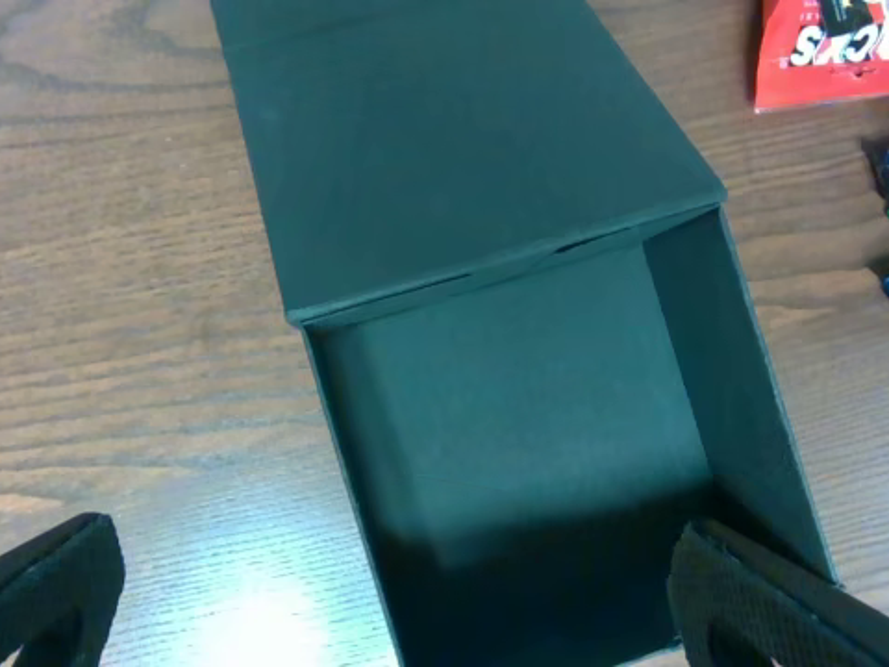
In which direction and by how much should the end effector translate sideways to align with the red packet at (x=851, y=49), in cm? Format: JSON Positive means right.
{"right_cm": 25.8}
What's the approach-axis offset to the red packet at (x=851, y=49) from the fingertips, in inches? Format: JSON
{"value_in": 11.9}
